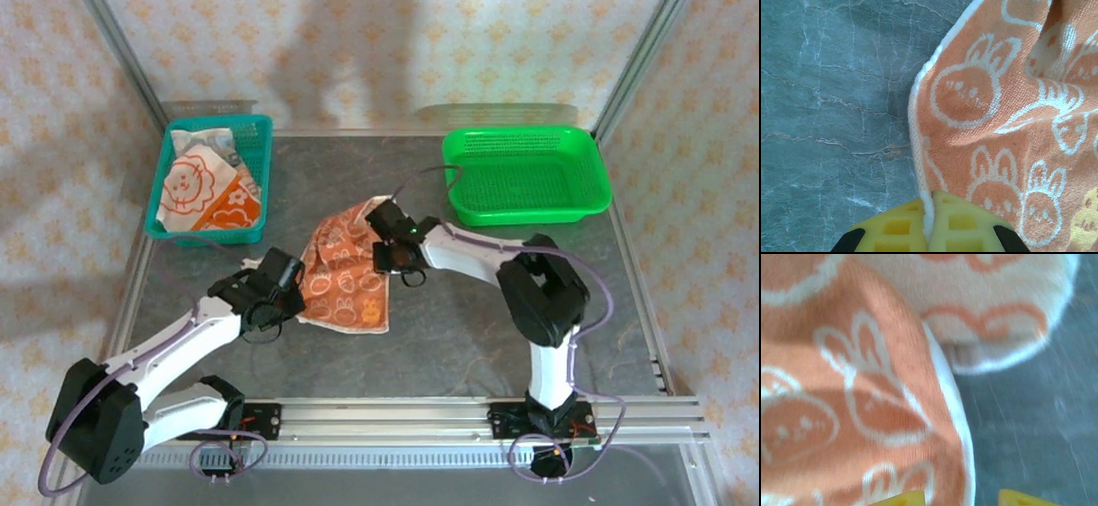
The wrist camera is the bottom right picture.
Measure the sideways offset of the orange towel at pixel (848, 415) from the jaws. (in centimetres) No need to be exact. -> 6 cm to the left
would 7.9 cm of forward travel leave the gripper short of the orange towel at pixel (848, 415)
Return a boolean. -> false
